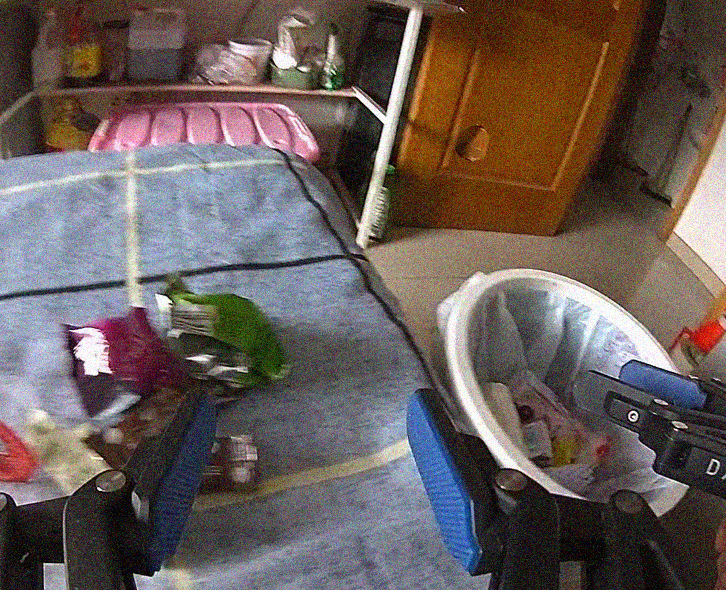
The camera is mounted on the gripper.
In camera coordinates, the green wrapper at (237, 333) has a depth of 199 mm.
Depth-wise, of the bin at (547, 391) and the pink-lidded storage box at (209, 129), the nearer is the bin.
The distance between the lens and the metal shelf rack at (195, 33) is 1025 mm.
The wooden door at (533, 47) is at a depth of 1057 mm.
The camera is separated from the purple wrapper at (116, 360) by 169 mm.
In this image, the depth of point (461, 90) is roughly 1119 mm.
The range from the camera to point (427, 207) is 1370 mm.
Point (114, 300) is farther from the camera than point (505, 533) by 169 mm.
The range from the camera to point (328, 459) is 197 mm.
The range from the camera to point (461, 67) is 1068 mm.
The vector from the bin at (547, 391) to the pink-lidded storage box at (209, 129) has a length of 915 mm.
